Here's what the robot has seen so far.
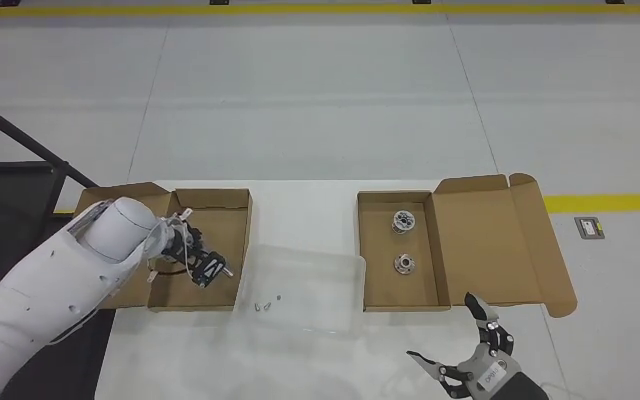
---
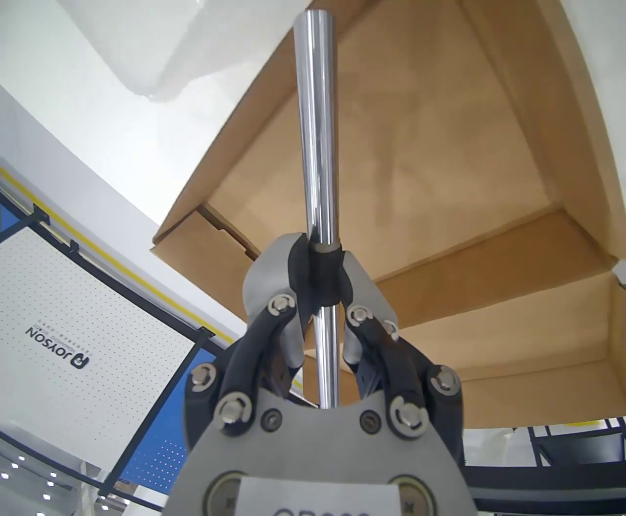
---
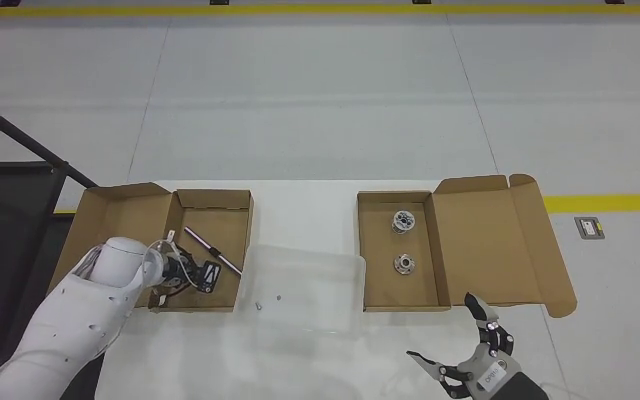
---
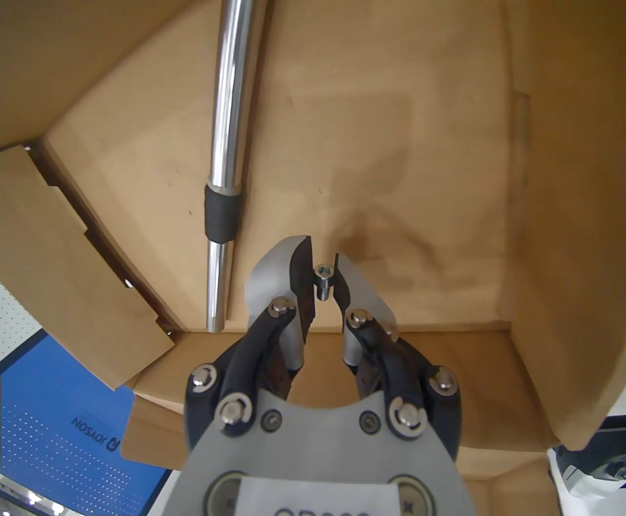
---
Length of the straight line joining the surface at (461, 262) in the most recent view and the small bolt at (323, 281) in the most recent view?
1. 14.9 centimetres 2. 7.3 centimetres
2
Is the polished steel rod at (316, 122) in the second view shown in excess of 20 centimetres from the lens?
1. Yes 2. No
2
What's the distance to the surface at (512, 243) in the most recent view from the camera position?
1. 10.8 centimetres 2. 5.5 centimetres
1
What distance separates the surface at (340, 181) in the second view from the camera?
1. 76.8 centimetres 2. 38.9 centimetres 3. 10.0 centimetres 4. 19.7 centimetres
4
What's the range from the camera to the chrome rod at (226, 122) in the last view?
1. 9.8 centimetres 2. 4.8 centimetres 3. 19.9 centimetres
1
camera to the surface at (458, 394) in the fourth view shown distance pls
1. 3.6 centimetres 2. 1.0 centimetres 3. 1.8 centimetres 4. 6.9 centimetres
4
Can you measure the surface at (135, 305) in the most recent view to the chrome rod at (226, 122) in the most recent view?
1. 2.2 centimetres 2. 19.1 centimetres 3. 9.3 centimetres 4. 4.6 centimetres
2
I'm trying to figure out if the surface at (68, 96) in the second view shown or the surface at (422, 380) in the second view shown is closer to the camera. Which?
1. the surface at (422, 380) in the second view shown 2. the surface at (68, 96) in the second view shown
1
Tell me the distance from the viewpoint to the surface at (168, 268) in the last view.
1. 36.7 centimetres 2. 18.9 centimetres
2
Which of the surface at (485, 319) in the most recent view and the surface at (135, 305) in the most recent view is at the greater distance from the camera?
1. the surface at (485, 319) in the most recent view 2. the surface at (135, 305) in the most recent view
2
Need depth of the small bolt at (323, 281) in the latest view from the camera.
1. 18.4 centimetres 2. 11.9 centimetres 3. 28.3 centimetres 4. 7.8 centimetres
2
